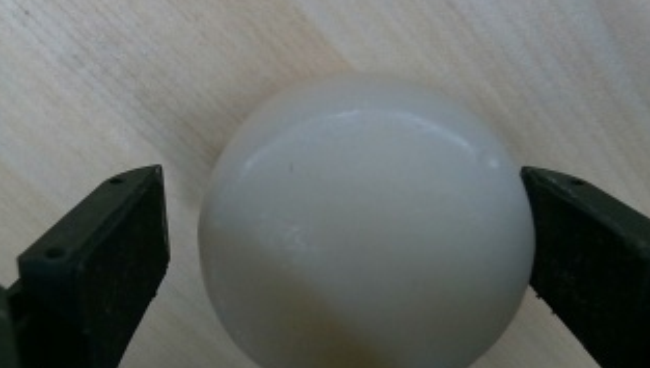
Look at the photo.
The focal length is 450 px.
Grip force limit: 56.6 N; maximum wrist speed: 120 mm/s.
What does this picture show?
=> It shows a shiny, rounded, off-white object between two black gripper fingers, over a pale wood-grained surface.
the depth at the glossy white ball at column 366, row 233 (millimeters)? Digits only.
=> 73
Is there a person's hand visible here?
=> No, there is no hand in view.
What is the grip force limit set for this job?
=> 56.6 N
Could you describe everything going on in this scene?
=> A smooth, rounded, off-white object with a slight shine sits between two black gripper fingers. Behind it is a pale surface with a wood-like grain. The right finger appears to be touching or nearly touching the object, while there is a visible gap on the left.
